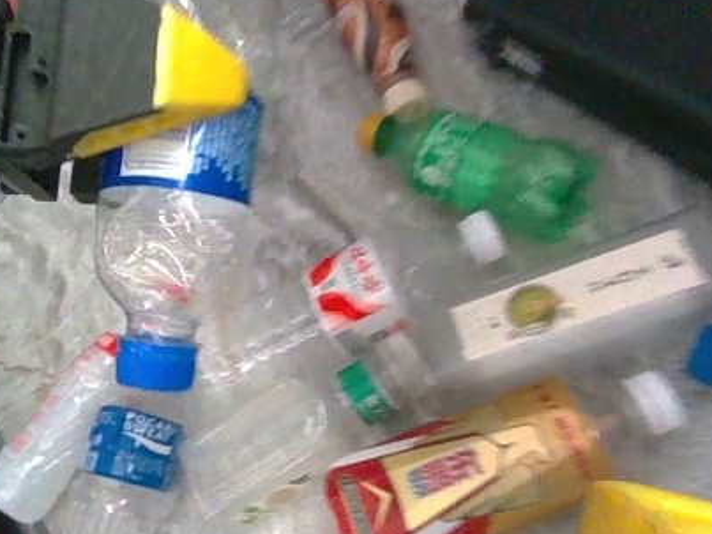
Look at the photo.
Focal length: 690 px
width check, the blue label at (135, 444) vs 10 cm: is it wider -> no
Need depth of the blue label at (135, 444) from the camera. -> 45.8 cm
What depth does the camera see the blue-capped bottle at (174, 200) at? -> 24.2 cm
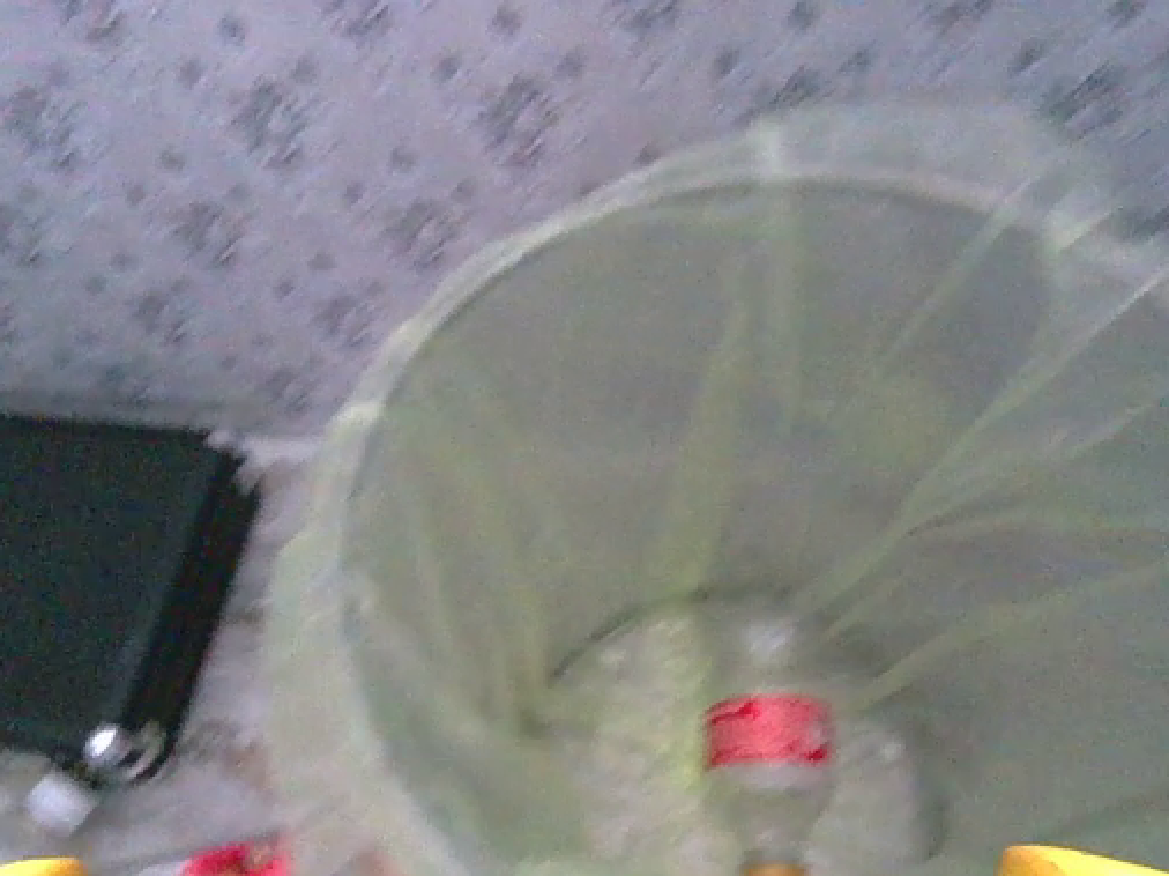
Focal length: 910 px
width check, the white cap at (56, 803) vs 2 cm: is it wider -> yes
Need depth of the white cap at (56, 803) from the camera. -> 46.5 cm
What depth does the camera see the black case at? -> 50.4 cm
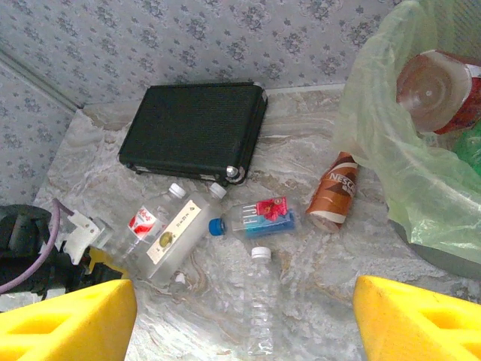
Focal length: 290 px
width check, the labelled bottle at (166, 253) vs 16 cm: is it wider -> no
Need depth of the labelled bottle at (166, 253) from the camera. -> 50.6 cm
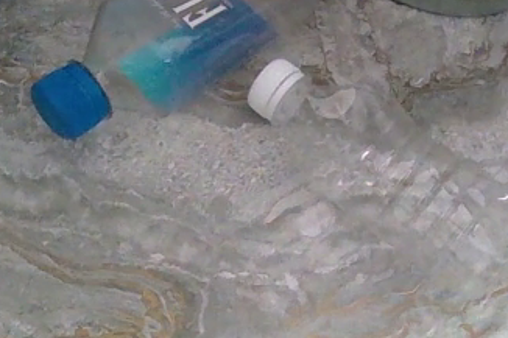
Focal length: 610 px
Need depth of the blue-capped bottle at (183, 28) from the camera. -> 29.0 cm
